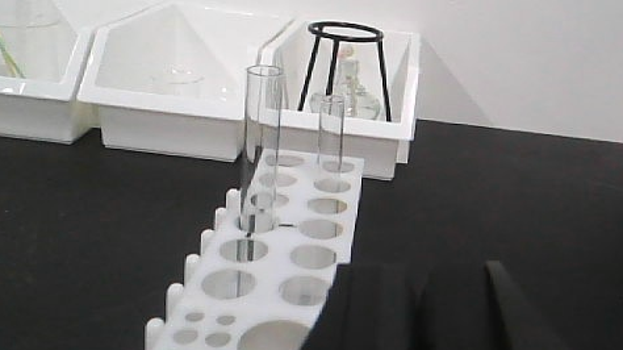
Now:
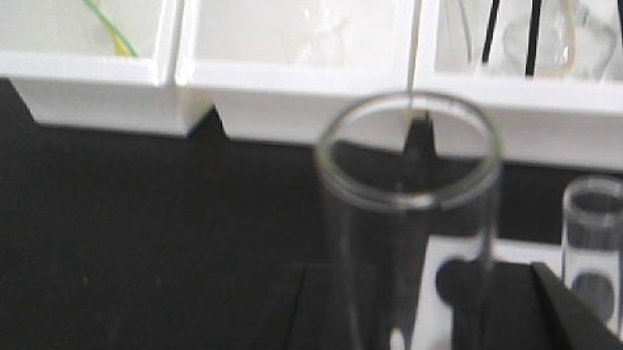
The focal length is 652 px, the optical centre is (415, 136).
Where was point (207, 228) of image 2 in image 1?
[95, 191]
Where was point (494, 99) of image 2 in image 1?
[300, 124]
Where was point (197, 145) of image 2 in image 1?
[80, 148]
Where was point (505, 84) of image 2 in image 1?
[307, 116]
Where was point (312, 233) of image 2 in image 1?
[172, 197]
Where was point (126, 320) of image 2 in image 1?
[44, 229]
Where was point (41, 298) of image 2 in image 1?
out of view
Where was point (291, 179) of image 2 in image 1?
[155, 171]
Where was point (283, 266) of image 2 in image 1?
[153, 210]
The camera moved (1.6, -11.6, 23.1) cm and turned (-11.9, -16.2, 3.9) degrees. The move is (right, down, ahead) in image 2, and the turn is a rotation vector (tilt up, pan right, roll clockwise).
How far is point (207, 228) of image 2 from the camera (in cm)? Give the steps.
Same point in image 1: (95, 191)
Lens distortion: small
Corrected for the turn = (95, 191) rotated by (11.9, 16.2, -3.9) degrees = (300, 69)
Parallax in y = 69 - 228 = -159 px
Pixels from centre = 69 - 136 = -67 px
Depth = (focal length * move down - pixels from centre * move ahead) / parallax = (652 * (-11.6) - (-67) * 23.1) / (-159) = (-7563.2 - (-1547.7)) / (-159) = -6015.5 / (-159) = 37.8 cm
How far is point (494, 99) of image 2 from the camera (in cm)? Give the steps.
Same point in image 1: (300, 124)
Lens distortion: small
Corrected for the turn = (300, 124) rotated by (11.9, 16.2, -3.9) degrees = (480, -12)
Parallax in y = -12 - 99 = -111 px
Pixels from centre = -12 - 136 = -148 px
Depth = (focal length * move down - pixels from centre * move ahead) / parallax = (652 * (-11.6) - (-148) * 23.1) / (-111) = (-7563.2 - (-3418.8)) / (-111) = -4144.4 / (-111) = 37.3 cm
